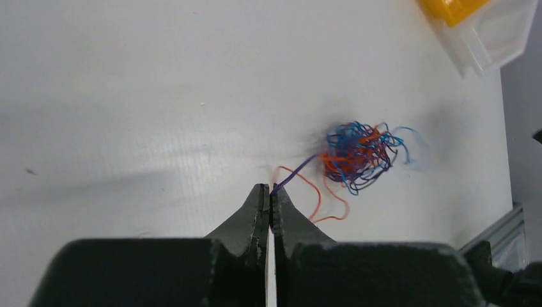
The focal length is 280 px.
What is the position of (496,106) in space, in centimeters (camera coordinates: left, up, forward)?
(-48.6, 10.5, 59.2)

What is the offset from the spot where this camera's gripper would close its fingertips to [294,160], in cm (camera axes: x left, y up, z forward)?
(-2.4, 1.2, 16.4)

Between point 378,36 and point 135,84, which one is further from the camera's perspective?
point 378,36

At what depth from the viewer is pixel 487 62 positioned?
46.8 cm

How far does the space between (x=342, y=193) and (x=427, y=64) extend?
0.279m

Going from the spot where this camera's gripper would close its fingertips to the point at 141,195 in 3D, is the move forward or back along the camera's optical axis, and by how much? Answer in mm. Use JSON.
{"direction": "forward", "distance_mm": 82}

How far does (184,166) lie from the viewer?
250 millimetres

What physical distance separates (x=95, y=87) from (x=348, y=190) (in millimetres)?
293

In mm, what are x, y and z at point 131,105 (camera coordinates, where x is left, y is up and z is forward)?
(120, 41, 228)

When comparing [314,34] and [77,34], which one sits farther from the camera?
[314,34]

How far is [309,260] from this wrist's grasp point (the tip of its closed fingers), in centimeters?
11.8

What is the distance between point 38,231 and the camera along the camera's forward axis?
19.7 cm

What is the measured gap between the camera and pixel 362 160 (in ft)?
1.056

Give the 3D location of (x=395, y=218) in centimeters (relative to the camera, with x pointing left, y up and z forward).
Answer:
(-18.0, -9.4, 40.5)

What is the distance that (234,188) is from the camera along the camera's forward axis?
275mm

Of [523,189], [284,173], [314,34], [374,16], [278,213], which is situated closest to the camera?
[278,213]

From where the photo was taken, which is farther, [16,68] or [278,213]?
[16,68]

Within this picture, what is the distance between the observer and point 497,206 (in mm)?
588

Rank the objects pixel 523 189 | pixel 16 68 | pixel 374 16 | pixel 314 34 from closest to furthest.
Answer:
pixel 16 68, pixel 314 34, pixel 374 16, pixel 523 189

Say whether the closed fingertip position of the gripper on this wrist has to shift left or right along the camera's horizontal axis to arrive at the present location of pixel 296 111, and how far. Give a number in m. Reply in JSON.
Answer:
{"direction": "right", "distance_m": 0.026}

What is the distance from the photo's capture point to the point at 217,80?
0.876ft

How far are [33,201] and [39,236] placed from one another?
0.086 feet

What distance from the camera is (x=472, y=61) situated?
18.57 inches

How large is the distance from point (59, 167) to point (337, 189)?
0.924 feet

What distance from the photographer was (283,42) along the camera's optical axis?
30.7cm

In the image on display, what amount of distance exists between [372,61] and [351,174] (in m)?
0.172

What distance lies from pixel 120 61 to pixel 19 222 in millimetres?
140
